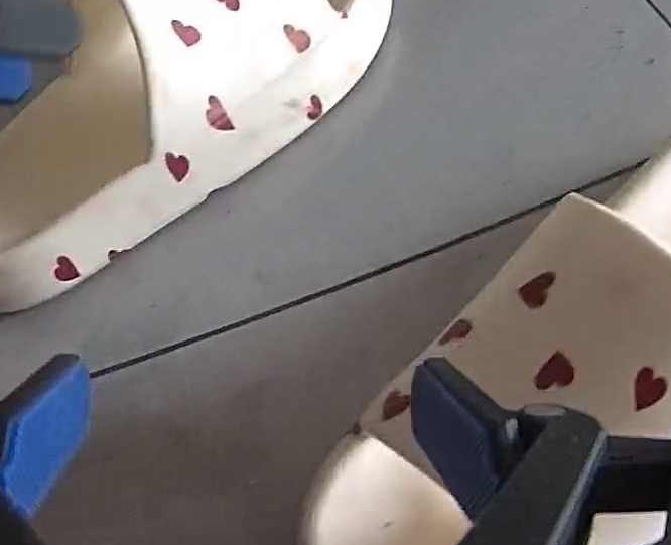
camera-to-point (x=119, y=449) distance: 0.282 m.
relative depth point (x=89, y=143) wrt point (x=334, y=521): 0.085 m.
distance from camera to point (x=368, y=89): 0.346 m.
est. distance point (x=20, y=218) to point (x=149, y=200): 0.078 m.
